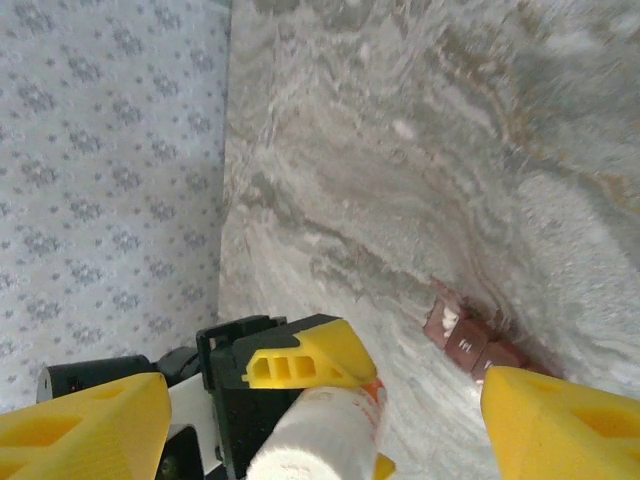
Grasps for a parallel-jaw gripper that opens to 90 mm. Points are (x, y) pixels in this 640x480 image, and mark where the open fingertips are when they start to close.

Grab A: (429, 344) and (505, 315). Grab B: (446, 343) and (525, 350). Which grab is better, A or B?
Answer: A

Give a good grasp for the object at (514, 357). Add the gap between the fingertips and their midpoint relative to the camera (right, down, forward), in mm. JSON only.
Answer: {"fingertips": [[452, 371], [482, 282]], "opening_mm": 89, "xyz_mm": [127, 77, 338]}

